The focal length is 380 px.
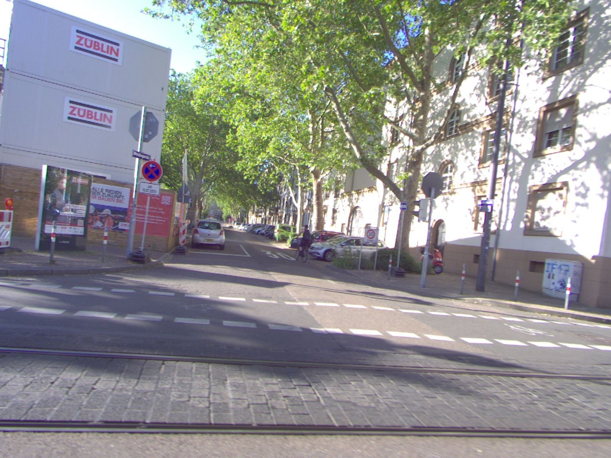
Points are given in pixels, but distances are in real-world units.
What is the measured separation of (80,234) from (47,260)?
2530mm

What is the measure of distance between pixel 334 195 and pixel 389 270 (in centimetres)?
2668

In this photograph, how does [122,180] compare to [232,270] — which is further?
[122,180]

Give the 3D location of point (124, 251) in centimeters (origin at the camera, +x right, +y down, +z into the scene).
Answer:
(-666, 80, 1349)

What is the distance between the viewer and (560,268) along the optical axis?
14.2m

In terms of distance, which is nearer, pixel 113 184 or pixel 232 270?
pixel 232 270

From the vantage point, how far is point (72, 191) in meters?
10.9

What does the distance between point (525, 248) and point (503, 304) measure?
5823mm

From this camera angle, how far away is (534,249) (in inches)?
623

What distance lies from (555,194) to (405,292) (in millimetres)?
8169

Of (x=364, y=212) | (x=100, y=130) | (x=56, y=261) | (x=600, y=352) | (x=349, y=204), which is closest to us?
(x=600, y=352)

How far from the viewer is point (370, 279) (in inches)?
577

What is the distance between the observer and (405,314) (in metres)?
8.25

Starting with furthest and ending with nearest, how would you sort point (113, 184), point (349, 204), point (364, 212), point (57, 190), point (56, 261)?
1. point (349, 204)
2. point (364, 212)
3. point (113, 184)
4. point (57, 190)
5. point (56, 261)

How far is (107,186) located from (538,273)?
1749cm

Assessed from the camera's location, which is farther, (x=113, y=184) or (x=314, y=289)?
(x=113, y=184)

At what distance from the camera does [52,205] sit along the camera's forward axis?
10416 millimetres

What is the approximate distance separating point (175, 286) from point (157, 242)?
307 inches

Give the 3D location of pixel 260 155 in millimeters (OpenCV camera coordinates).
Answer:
(-4973, -7640, 41116)

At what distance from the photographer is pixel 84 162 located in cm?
1565

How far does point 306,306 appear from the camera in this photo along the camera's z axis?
7842mm

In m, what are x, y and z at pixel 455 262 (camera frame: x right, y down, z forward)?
(8.00, 1.76, 20.67)

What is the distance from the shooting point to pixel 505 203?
17645 mm
